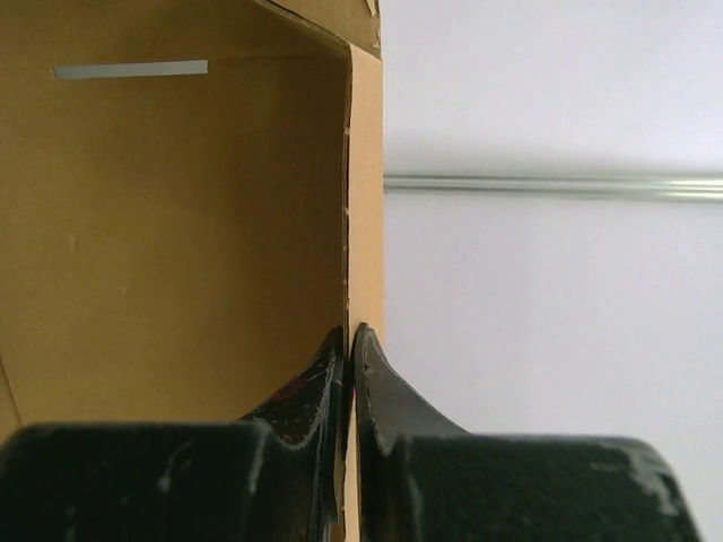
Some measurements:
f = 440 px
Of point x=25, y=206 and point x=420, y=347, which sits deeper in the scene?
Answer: Point x=420, y=347.
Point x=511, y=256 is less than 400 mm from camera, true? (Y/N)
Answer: N.
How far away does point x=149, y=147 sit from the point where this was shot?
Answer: 171 mm.
